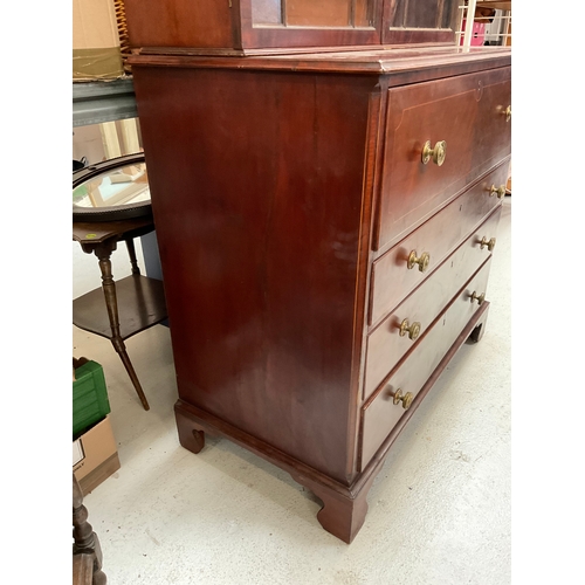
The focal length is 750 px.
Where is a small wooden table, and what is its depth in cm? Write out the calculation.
Pixel: (122, 295)
Endpoints: (108, 222), (145, 410)
Size in pixels = √((145 - 108)² + (410 - 222)²) = 192 px
True size ≈ 60.1 cm
Depth = focal length × true size / size in pixels = 750 × 60.1 / 192 = 234.8 cm
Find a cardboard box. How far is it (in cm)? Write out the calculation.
Pixel: (95, 455)
Endpoints: (84, 494), (105, 417)
Size in pixels = √((105 - 84)² + (494 - 417)²) = 80 px
True size ≈ 21.9 cm
Depth = focal length × true size / size in pixels = 750 × 21.9 / 80 = 205.3 cm
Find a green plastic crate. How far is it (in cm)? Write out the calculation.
Pixel: (89, 397)
Endpoints: (82, 432), (93, 362)
Size in pixels = √((93 - 82)² + (432 - 362)²) = 71 px
True size ≈ 19.0 cm
Depth = focal length × true size / size in pixels = 750 × 19.0 / 71 = 200.7 cm
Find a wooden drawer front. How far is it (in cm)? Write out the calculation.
Pixel: (419, 365)
Endpoints: (363, 468), (489, 257)
Size in pixels = √((489 - 363)² + (468 - 257)²) = 246 px
True size ≈ 67.0 cm
Depth = focal length × true size / size in pixels = 750 × 67.0 / 246 = 204.3 cm
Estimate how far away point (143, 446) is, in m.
2.21
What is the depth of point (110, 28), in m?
1.72
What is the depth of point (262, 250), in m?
1.70
